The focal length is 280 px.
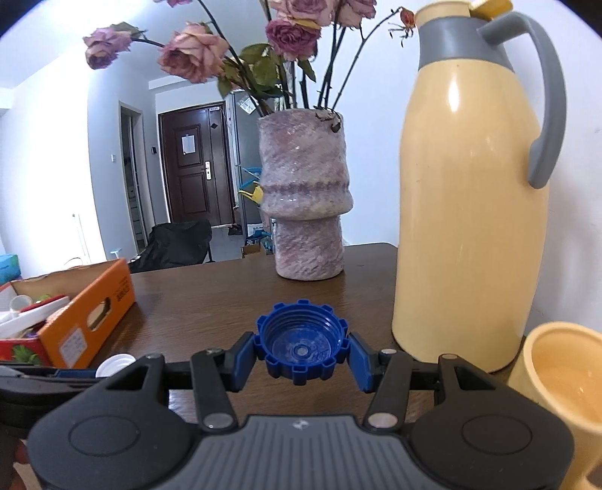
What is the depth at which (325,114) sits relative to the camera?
12.40 inches

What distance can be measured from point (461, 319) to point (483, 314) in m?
0.02

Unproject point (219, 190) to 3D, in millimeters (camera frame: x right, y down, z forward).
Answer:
(-1368, -1346, 4341)

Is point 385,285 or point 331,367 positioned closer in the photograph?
point 331,367

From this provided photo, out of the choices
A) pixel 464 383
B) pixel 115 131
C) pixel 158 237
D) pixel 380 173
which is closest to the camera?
pixel 464 383

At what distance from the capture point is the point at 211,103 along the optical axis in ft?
12.37

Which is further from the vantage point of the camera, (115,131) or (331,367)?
(115,131)

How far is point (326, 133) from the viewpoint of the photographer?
32.7 centimetres

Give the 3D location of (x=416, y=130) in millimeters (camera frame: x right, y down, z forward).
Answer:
(86, -107, 180)

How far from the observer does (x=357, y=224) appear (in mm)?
977

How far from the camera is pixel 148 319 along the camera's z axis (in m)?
0.33

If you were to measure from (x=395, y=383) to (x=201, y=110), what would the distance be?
4869 mm

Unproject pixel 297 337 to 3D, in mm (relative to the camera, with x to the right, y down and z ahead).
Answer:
(-3, 35, 147)

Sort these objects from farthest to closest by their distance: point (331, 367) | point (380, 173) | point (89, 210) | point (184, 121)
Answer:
point (184, 121) > point (89, 210) > point (380, 173) > point (331, 367)

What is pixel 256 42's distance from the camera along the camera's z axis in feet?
8.28

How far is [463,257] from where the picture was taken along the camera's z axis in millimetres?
172

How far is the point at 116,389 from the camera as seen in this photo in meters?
0.07

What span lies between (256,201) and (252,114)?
94.0 centimetres

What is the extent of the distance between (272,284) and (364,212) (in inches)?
22.84

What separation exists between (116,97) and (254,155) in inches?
78.74

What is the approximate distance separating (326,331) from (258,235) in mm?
2598

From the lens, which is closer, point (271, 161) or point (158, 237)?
point (271, 161)

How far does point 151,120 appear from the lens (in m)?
3.52
